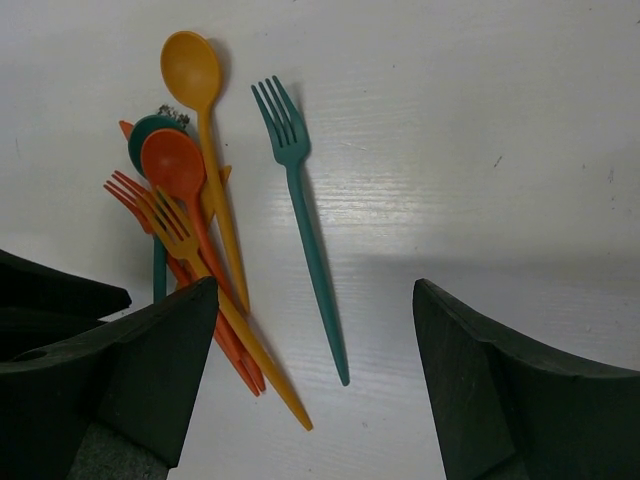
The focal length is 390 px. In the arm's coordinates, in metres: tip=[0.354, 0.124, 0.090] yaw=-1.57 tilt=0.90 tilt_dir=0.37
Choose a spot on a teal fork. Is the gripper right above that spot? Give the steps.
Teal fork: at (285, 124)
Where the gripper would land: (374, 266)
Gap right in the image ≈ -0.052 m
Gap up in the image ≈ 0.080 m
Image right, in the arm's axes = (cos(yaw), sin(yaw)) = (cos(-1.57), sin(-1.57)) = (0.001, -1.000)
Image up, in the arm's axes = (-sin(yaw), cos(yaw)) = (1.000, 0.001)
Move = gap right × image right + gap up × image up = -0.052 × (0.001, -1.000) + 0.080 × (1.000, 0.001) = (0.080, 0.052) m
New position = tip + move = (0.354, 0.124) + (0.080, 0.052) = (0.434, 0.176) m
Distance to move = √(0.080² + 0.052²) = 0.095 m
Lined up (within 0.02 m)? 0.095 ≥ 0.02, so no
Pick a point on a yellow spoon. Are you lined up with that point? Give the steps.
Yellow spoon: at (192, 72)
Where the gripper would land: (374, 266)
Gap right in the image ≈ -0.113 m
Gap up in the image ≈ 0.116 m
Image right, in the arm's axes = (cos(yaw), sin(yaw)) = (cos(-1.57), sin(-1.57)) = (0.001, -1.000)
Image up, in the arm's axes = (-sin(yaw), cos(yaw)) = (1.000, 0.001)
Move = gap right × image right + gap up × image up = -0.113 × (0.001, -1.000) + 0.116 × (1.000, 0.001) = (0.116, 0.113) m
New position = tip + move = (0.354, 0.124) + (0.116, 0.113) = (0.470, 0.237) m
Distance to move = √(0.116² + 0.113²) = 0.162 m
Lined up (within 0.02 m)? 0.162 ≥ 0.02, so no
